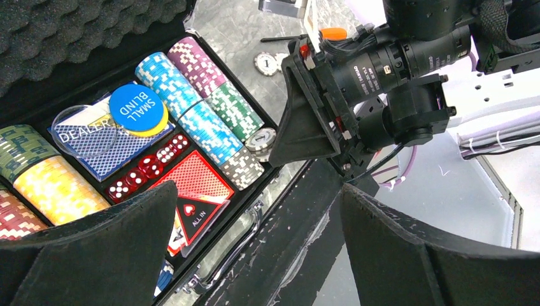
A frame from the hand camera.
The horizontal offset in the image from the tool tip to the blue disc is 128mm left.
The gripper's remaining advance to be level with the blue disc is 128mm.
